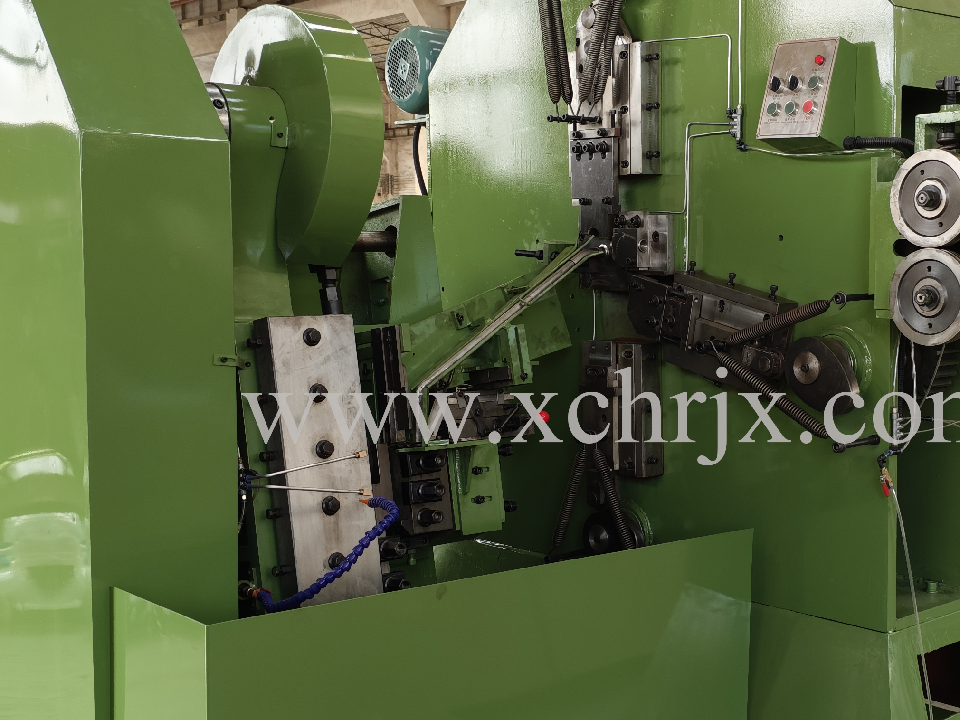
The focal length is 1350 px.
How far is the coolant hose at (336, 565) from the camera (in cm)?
221.1
